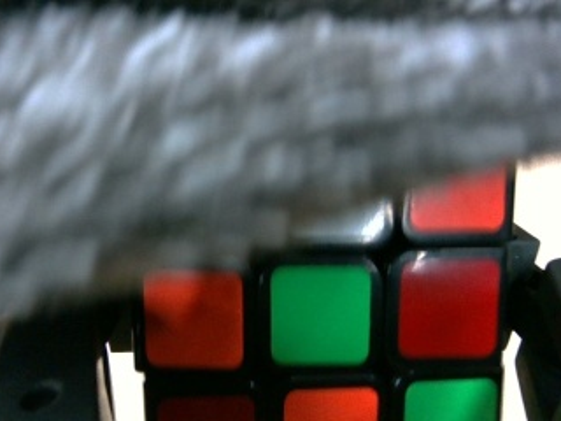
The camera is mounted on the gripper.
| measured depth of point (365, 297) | 68 mm |
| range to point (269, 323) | 68 mm |
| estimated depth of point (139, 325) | 68 mm |
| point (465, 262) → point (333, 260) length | 24 mm |
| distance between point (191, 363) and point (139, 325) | 12 mm |
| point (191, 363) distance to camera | 69 mm |
